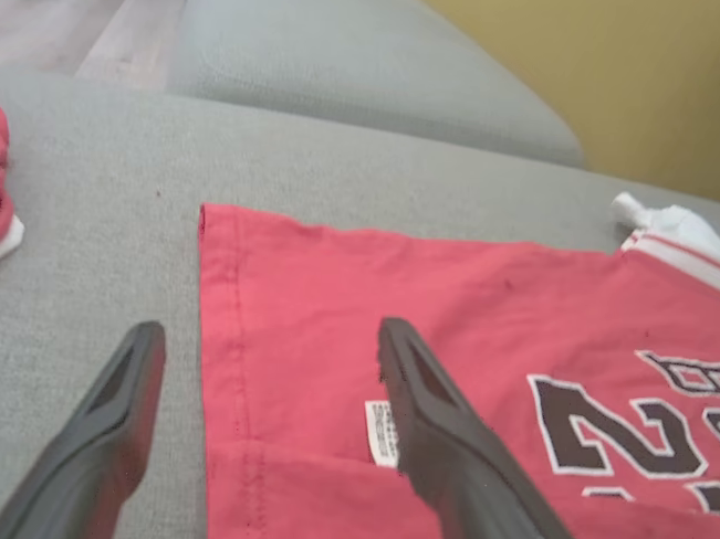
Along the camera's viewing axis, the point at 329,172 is 36.2 cm out.
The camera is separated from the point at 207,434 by 18.4 cm.
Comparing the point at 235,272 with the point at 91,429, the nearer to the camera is the point at 91,429.
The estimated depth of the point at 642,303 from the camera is 34.1 cm.
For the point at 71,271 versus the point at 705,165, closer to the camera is the point at 71,271.
